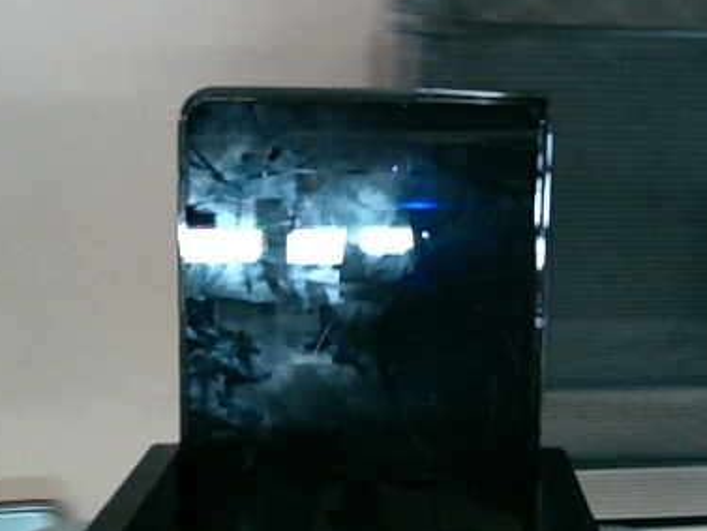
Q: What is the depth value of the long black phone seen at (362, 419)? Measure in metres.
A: 0.154 m.
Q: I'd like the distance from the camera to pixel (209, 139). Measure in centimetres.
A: 14.5 cm.
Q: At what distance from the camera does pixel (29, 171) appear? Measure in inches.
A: 15.6 in.
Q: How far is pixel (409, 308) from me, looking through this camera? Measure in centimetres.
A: 14.9 cm.
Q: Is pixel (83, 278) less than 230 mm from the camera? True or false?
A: False.
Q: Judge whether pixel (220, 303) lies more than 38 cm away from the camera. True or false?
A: False.
